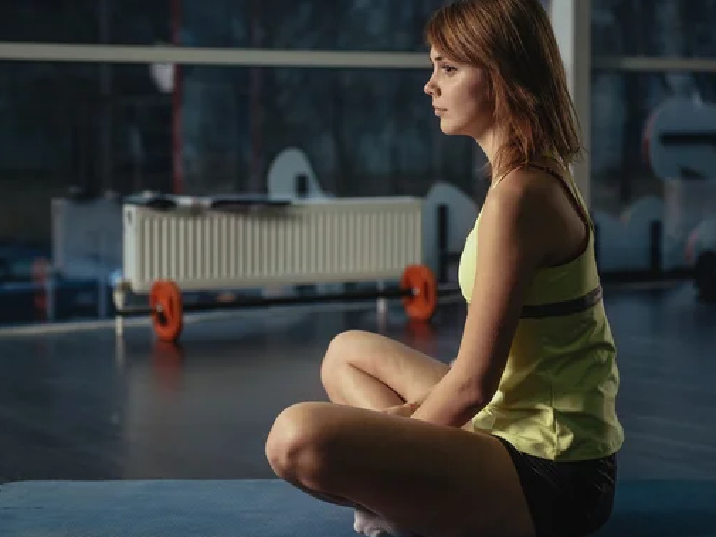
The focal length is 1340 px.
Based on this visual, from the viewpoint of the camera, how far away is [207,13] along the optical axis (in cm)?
638

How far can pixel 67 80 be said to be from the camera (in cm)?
601

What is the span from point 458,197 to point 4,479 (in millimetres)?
4212

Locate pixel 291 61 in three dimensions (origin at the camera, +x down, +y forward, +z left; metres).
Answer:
(-1.02, 6.60, 0.33)

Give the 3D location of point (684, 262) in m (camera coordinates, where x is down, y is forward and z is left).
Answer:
(-0.03, 7.90, -1.91)

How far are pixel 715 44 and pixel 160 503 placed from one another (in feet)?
19.4

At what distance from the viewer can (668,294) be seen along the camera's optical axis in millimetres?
7404

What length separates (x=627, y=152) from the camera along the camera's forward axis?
7.64 meters

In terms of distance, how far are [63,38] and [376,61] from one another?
1.65m

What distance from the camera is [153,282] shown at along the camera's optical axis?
5.90 m

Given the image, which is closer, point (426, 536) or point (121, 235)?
point (426, 536)

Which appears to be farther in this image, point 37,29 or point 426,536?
point 37,29

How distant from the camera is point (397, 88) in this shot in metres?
6.96

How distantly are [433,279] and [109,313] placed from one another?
1537mm

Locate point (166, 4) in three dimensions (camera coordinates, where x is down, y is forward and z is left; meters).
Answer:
(-1.23, 6.28, 0.90)

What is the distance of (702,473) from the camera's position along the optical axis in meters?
3.33

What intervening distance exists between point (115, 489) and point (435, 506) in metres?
0.96

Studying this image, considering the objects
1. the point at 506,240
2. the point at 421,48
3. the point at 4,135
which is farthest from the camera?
the point at 421,48

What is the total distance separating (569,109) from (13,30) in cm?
422

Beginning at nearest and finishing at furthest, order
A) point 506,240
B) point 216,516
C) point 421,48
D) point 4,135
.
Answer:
point 506,240
point 216,516
point 4,135
point 421,48

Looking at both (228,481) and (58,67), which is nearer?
(228,481)

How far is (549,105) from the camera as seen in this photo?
2154 mm

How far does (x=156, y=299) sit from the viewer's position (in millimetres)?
5838
